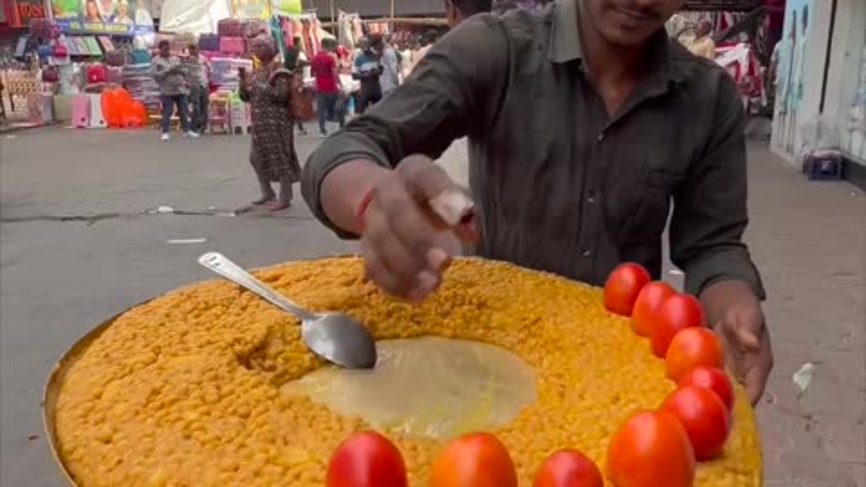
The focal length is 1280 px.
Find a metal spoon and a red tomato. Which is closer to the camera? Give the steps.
Metal spoon: pixel (314, 327), depth ≈ 114.1 cm
Red tomato: pixel (700, 419), depth ≈ 96.4 cm
Compare the depths: 96.4 < 114.1
Answer: red tomato
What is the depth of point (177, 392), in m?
1.043
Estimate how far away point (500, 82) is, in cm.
129.3
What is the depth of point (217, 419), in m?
1.010
